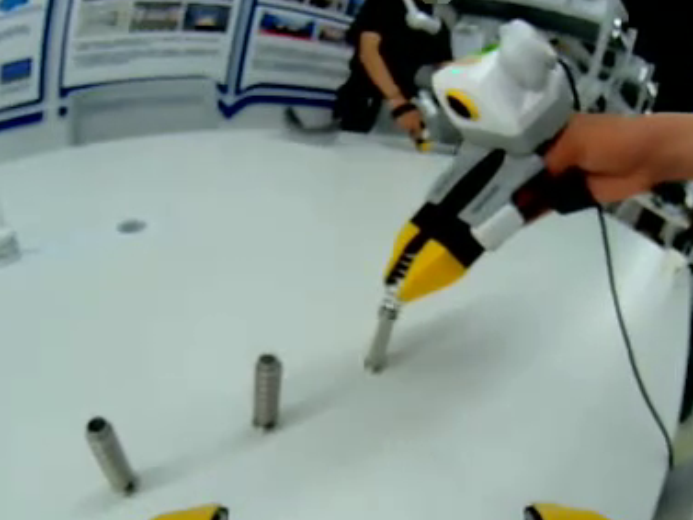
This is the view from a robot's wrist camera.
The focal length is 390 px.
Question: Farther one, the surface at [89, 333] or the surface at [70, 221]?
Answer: The surface at [70, 221]

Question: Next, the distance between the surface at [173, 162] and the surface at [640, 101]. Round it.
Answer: Roughly 343 cm

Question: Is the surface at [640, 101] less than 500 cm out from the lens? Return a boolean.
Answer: True

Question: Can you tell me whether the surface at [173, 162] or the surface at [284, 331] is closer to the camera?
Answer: The surface at [284, 331]

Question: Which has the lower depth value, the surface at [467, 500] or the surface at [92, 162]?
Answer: The surface at [467, 500]

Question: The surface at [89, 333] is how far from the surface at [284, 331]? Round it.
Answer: Roughly 17 cm

